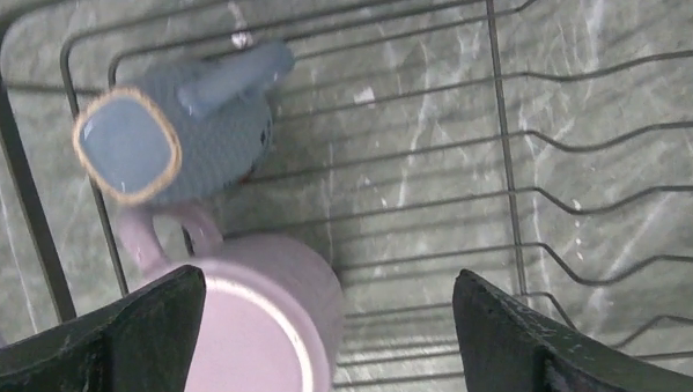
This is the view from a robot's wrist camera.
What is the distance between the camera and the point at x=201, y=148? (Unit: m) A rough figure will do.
Close to 0.21 m.
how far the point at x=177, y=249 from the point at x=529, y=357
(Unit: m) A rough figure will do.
I'd say 0.27 m.
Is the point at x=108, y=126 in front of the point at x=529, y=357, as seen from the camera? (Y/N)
N
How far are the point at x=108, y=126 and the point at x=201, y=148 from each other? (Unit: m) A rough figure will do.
It comes to 0.04 m.
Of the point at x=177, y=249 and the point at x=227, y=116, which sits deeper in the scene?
That's the point at x=177, y=249.
